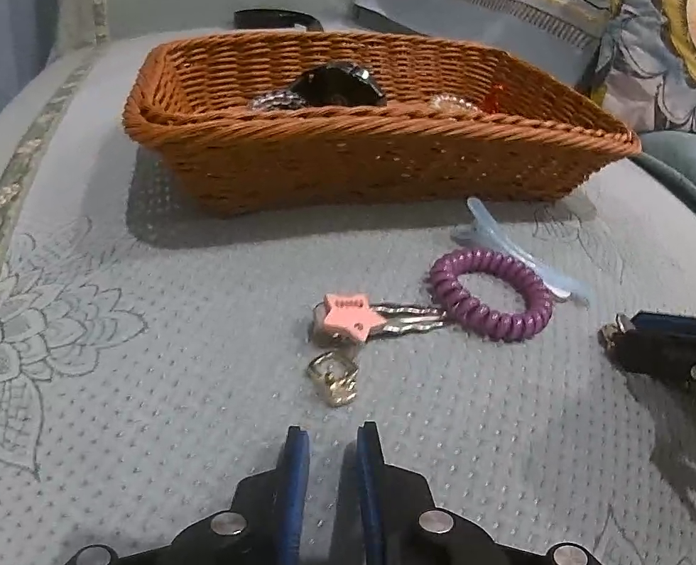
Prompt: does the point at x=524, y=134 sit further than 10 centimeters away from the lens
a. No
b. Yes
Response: b. Yes

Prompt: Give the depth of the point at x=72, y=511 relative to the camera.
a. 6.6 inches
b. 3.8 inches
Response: b. 3.8 inches

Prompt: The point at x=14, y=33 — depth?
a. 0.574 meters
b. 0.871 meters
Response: a. 0.574 meters

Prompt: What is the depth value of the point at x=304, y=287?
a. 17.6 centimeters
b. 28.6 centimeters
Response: a. 17.6 centimeters

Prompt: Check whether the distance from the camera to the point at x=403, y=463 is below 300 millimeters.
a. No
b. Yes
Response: b. Yes

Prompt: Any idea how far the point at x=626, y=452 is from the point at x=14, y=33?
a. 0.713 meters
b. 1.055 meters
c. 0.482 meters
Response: b. 1.055 meters

